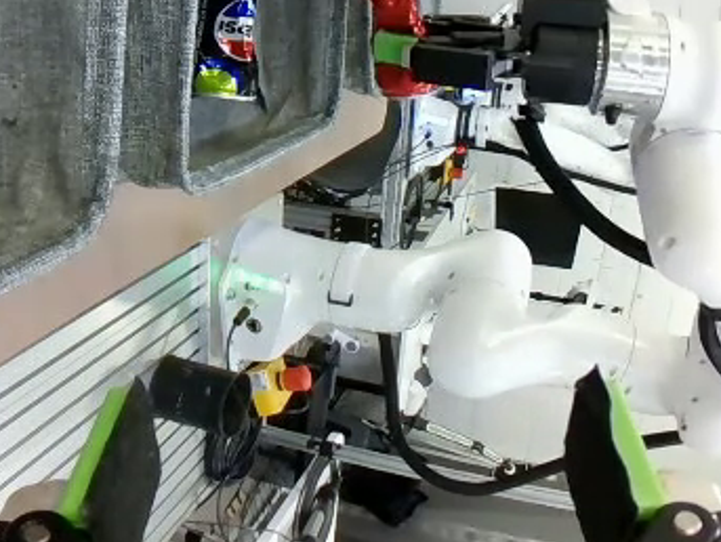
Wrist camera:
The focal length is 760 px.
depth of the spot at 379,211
82.7 inches

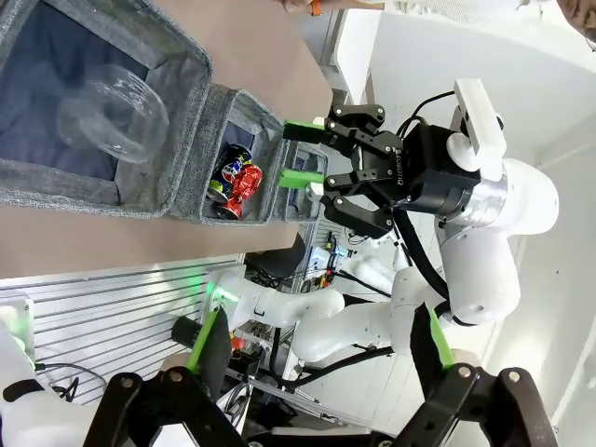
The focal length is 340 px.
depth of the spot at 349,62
54.4 inches

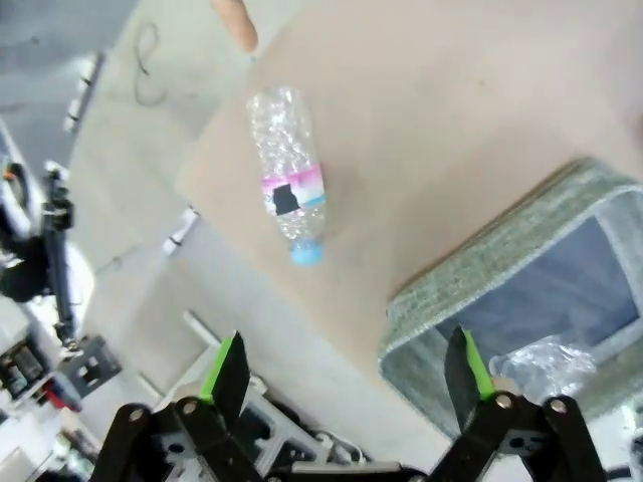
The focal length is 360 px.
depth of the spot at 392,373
12.8 inches

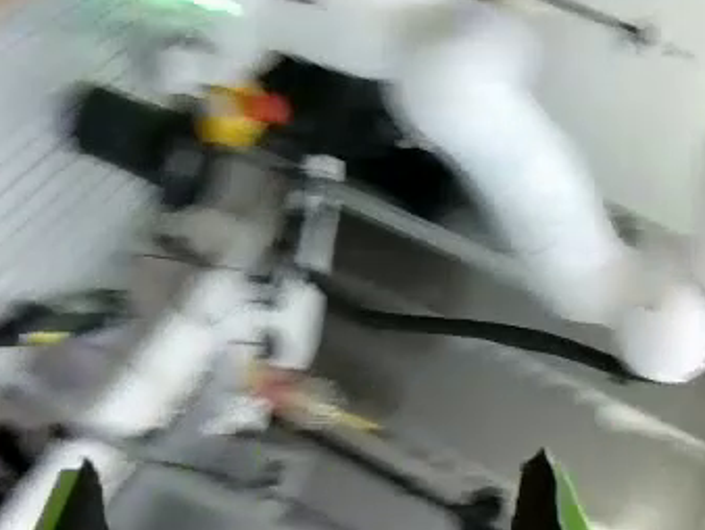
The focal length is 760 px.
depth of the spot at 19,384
31.8 inches

